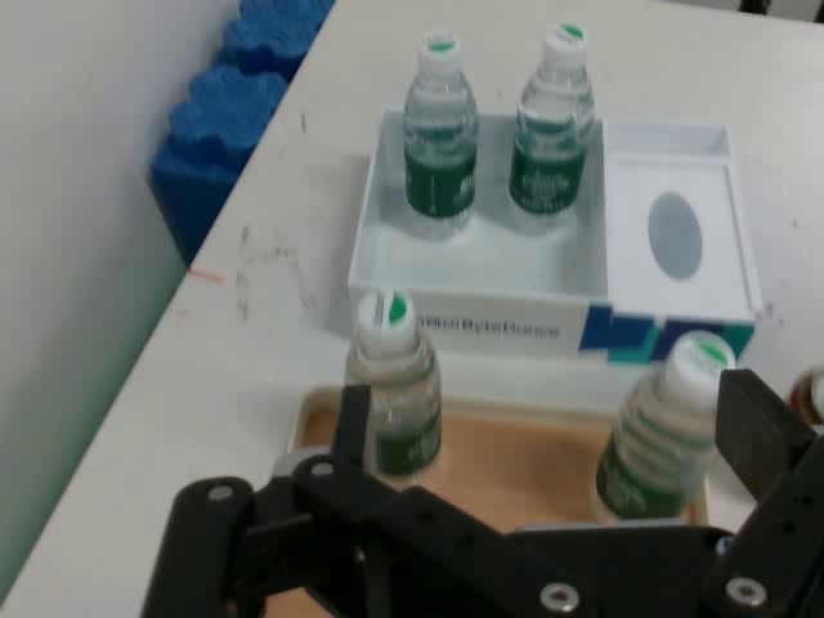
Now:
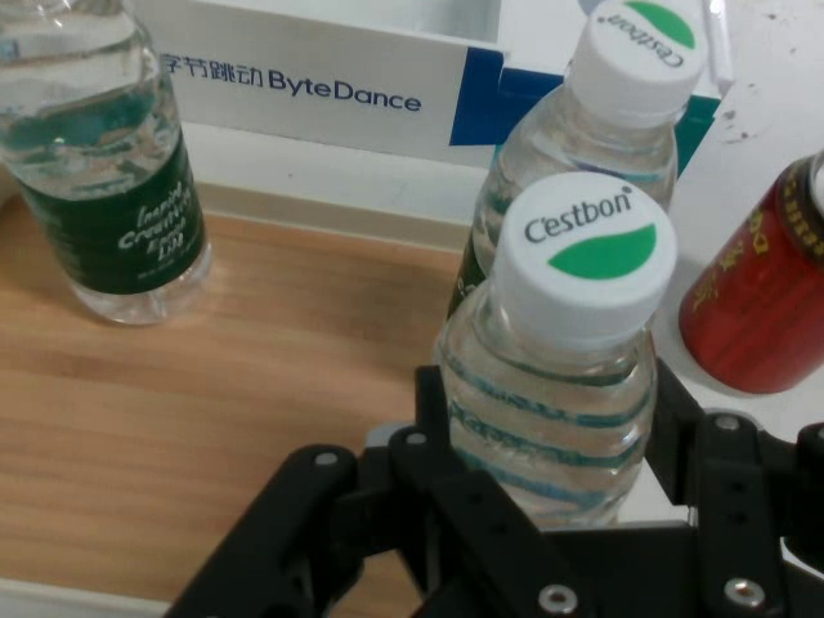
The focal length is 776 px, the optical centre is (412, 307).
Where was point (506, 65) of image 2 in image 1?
[615, 309]
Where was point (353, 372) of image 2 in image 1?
[536, 516]
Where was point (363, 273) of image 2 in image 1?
[533, 447]
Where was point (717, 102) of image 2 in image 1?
[758, 324]
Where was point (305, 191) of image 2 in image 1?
[487, 391]
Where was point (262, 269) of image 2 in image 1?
[469, 449]
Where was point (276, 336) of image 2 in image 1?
[484, 494]
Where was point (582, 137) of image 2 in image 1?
[674, 406]
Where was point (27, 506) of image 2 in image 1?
hidden
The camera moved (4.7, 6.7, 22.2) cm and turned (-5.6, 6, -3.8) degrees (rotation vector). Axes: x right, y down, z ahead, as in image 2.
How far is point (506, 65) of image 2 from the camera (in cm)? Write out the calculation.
Match in image 1: (615, 309)
Lens distortion: small
Without the rotation = (615, 309) rotated by (5.6, -6, 3.8) degrees = (533, 244)
Shift in y = 244 − 65 = 179 px
Pixels from centre = 244 − 307 = -63 px
Depth = (focal length × move down − pixels from centre × move ahead) ÷ shift = (776 × 6.7 − (-63) × 22.2) ÷ 179 = (5199.2 − (-1398.6)) ÷ 179 = 6597.8 ÷ 179 = 36.9 cm
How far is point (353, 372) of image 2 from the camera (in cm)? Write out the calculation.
Match in image 1: (536, 516)
Lens distortion: small
Without the rotation = (536, 516) rotated by (5.6, -6, 3.8) degrees = (441, 440)
Shift in x = 441 − 353 = 88 px
Pixels from centre = 441 − 412 = 29 px
Depth = (focal length × move right − pixels from centre × move ahead) ÷ shift = (776 × 4.7 − 29 × 22.2) ÷ 88 = (3647.2 − 643.8) ÷ 88 = 3003.4 ÷ 88 = 34.1 cm
